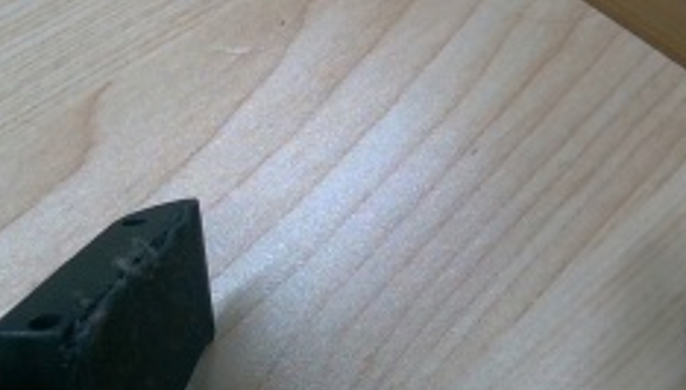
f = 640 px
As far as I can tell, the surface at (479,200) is 10.8cm from the camera.
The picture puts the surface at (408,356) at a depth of 9.6cm.
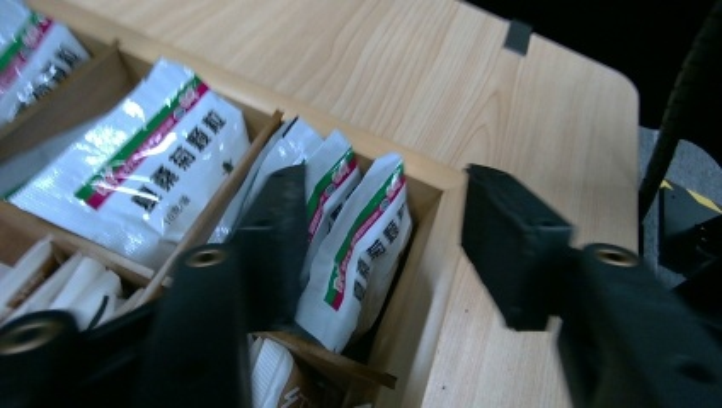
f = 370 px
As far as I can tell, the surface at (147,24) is 25.0cm from the camera.
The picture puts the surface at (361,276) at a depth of 12.3cm.
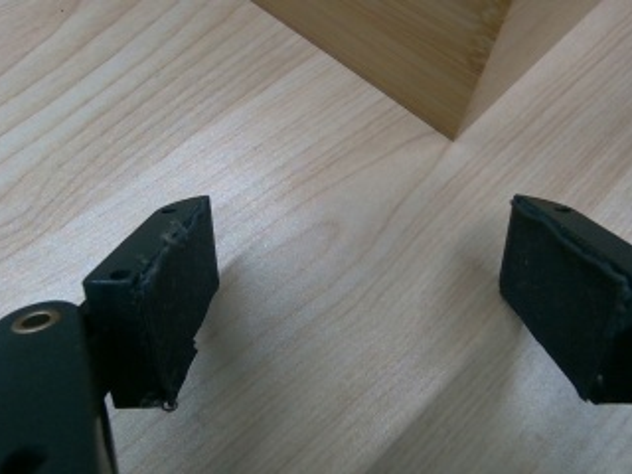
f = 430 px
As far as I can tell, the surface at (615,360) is 6.5cm from the camera.
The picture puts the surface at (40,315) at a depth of 6.3cm.
